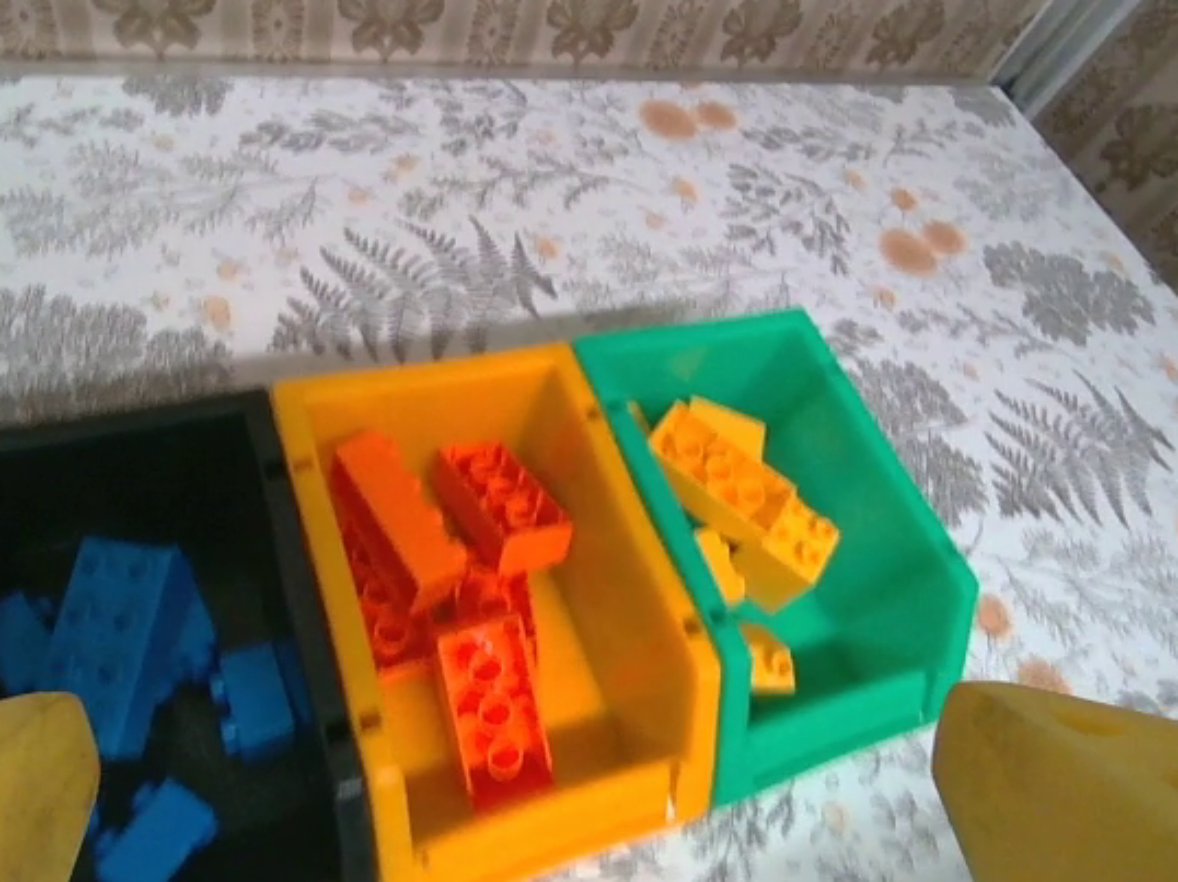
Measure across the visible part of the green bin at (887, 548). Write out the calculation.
Actual span ≈ 18.3 cm
Edge pixels: (729, 319), (862, 750)
Span in pixels = √((862 − 729)² + (750 − 319)²) = 451 px
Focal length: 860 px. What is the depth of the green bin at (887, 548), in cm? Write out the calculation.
Distance from the camera = focal length × actual span / span in pixels = 860 × 18.3 / 451 = 34.9 cm
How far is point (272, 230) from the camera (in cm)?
44.6
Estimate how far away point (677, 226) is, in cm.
52.1
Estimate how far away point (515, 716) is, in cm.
30.5
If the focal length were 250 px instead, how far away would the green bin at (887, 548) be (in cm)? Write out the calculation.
Distance from the camera = focal length × actual span / span in pixels = 250 × 18.3 / 451 = 10.1 cm
